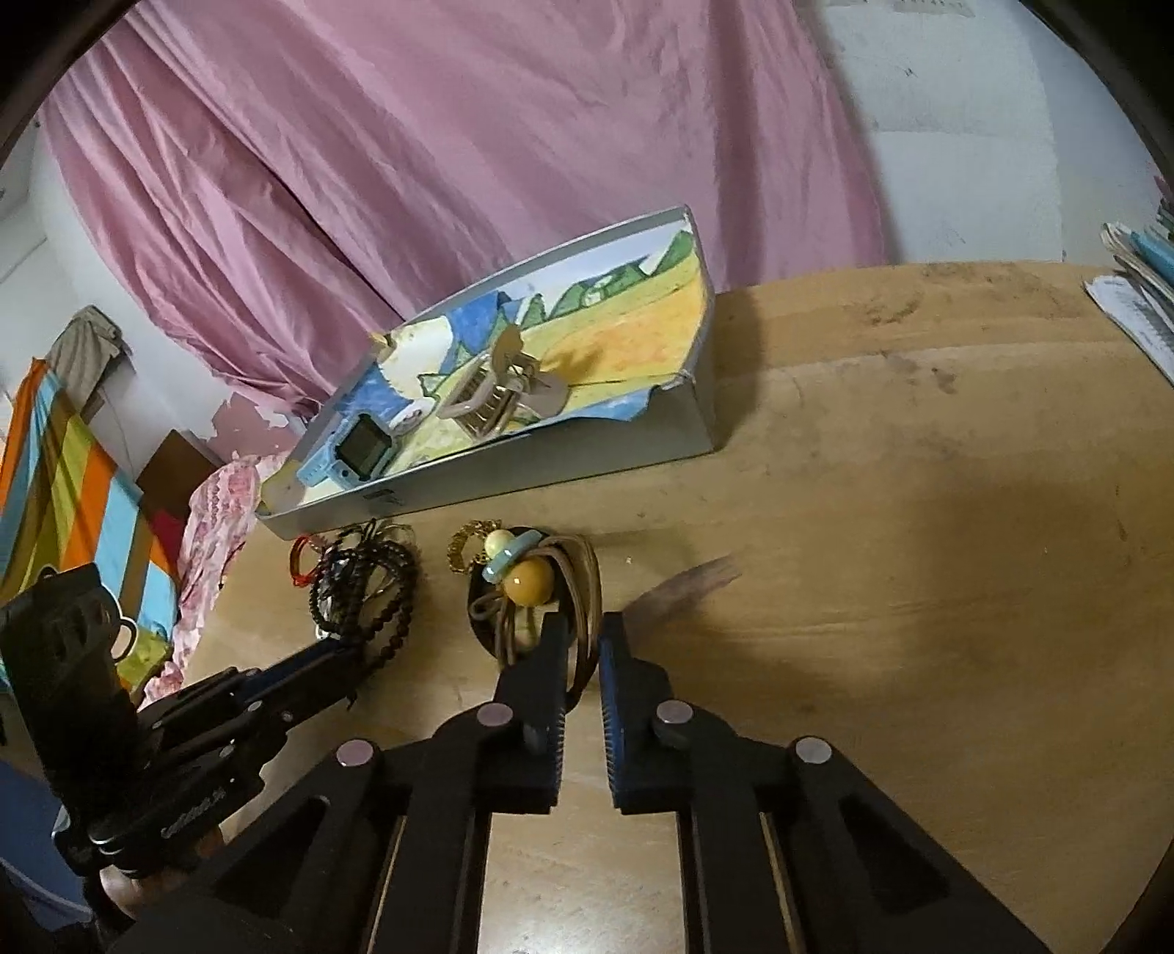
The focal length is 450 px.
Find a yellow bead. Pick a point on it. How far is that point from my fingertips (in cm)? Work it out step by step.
Where the fingertips would meet: pixel (583, 635), depth ~ 12.9 cm
Yellow bead: pixel (527, 584), depth ~ 15.1 cm
Ahead = object depth - fingertip depth = 15.1 - 12.9 = 2.2 cm
Right of the fingertips ~ -1.9 cm
Down from the fingertips ~ -1.2 cm
Distance = sqrt(ahead**2 + right**2 + down**2) = sqrt(2.2**2 + (-1.9)**2 + (-1.2)**2) = 3.1 cm
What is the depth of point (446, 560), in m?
0.202
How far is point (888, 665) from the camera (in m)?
0.093
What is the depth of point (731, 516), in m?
0.147
